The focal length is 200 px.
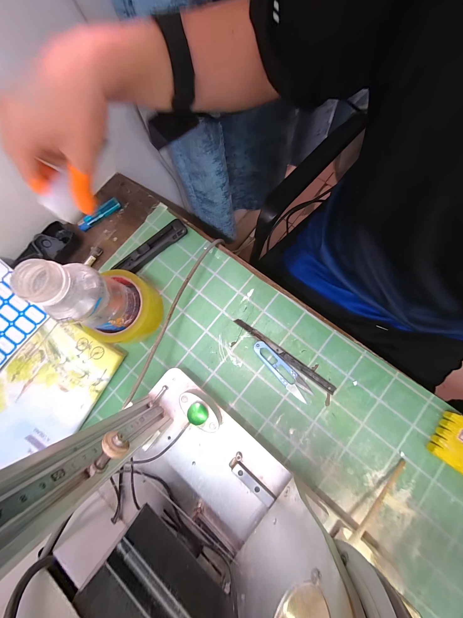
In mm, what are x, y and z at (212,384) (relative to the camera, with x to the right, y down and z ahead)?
(-28, 108, 293)

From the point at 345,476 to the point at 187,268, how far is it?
0.36 m

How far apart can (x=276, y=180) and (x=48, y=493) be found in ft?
2.51

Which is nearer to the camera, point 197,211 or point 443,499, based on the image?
point 443,499

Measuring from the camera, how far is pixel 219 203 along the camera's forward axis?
51.6 centimetres

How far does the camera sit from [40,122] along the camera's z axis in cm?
18.7

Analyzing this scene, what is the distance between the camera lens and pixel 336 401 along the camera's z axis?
27.8cm

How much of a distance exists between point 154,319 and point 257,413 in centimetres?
19.6

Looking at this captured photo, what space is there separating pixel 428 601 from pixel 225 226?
29.24 inches

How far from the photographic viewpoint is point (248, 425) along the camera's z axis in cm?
28.0

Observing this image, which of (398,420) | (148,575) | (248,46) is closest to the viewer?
(148,575)

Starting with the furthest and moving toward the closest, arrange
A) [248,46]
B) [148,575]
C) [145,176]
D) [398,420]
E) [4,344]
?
[145,176] → [4,344] → [398,420] → [248,46] → [148,575]

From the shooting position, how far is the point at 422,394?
273 millimetres

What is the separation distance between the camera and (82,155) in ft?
0.71

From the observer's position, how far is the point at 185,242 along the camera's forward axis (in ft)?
1.11

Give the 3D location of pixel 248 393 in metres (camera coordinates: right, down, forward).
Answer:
(0.024, 0.118, 0.287)

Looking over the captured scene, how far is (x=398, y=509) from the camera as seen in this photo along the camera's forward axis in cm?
25.0

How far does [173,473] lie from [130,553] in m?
0.10

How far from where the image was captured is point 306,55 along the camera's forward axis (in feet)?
0.77

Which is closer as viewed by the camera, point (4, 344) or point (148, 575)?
point (148, 575)

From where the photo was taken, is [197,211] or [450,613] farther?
[197,211]

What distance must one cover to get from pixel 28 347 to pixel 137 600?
323mm

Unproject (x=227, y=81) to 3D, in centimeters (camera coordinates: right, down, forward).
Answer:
(-0.5, -27.5, 24.8)
